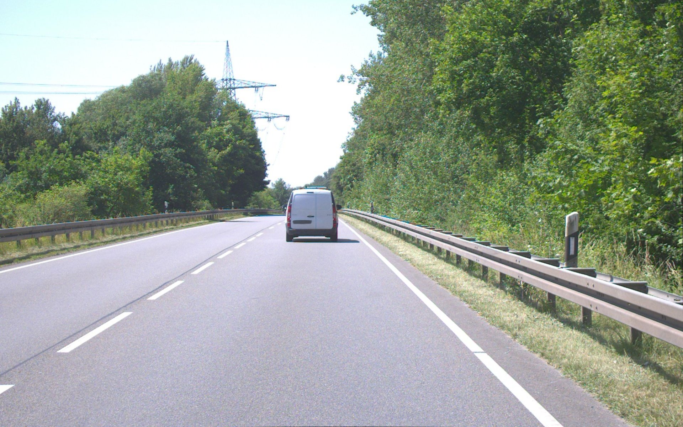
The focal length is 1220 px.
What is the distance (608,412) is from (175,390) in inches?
131

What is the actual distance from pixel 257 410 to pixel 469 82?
3106 centimetres

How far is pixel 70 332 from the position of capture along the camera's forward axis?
44.2 feet

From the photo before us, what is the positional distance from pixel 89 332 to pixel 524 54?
27.7 m

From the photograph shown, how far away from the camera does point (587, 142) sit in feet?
91.2

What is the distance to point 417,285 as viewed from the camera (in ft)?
67.1

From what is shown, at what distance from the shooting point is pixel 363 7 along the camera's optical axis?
5332cm

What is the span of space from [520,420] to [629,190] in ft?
60.6

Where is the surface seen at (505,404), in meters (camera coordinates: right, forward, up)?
(1.21, 8.89, -1.41)

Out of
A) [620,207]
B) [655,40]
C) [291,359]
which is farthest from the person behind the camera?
[655,40]

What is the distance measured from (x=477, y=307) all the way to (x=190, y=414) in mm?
8544

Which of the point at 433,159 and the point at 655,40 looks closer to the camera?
the point at 655,40

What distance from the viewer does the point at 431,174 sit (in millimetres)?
50447

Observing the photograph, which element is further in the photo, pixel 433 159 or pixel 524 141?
pixel 433 159

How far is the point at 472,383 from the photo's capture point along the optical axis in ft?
32.5

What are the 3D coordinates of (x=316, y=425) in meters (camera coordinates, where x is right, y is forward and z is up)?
(-0.15, 8.13, -1.43)

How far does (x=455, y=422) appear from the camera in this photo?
26.8 feet

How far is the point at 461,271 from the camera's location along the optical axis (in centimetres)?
2308

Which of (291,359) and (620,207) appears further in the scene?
(620,207)

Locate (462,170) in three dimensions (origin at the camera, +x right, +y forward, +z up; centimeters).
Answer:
(509, 5037, 160)

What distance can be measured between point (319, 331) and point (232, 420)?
5456mm

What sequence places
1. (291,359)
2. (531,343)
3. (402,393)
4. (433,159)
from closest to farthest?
(402,393), (291,359), (531,343), (433,159)

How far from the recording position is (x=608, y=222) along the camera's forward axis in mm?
24261
